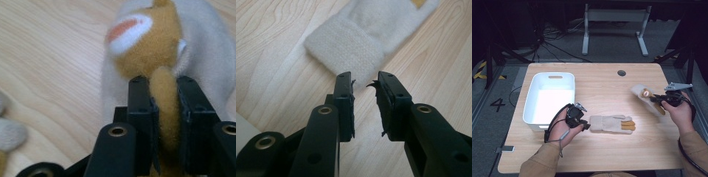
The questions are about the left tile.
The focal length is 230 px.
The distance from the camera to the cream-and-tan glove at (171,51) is 12.0 centimetres.
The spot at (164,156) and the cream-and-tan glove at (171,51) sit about 5.7 centimetres from each other.
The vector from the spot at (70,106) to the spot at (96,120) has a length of 2.8 centimetres.
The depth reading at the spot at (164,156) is 9.0 centimetres.
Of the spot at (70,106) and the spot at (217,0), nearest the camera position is the spot at (70,106).
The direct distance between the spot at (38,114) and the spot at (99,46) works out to 8.7 centimetres.
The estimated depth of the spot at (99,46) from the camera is 23.6 centimetres.
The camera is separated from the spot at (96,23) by 25.3 centimetres.
